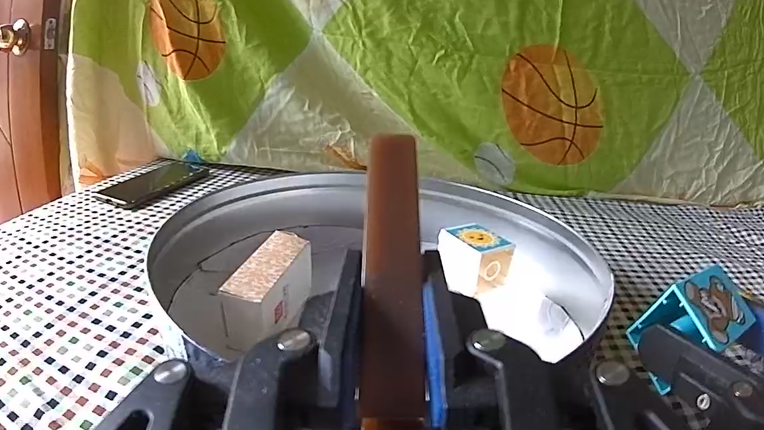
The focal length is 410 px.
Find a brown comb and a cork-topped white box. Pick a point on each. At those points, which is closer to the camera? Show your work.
Brown comb: pixel (391, 277), depth ≈ 10.6 cm
Cork-topped white box: pixel (265, 284), depth ≈ 20.1 cm
Comparison: 10.6 < 20.1
Answer: brown comb
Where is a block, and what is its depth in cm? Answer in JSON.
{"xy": [712, 307], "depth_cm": 10.1}
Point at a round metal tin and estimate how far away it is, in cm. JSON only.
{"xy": [536, 230], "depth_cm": 29.0}
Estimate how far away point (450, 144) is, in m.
0.542
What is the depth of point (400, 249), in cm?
11.2
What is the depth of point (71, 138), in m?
0.498
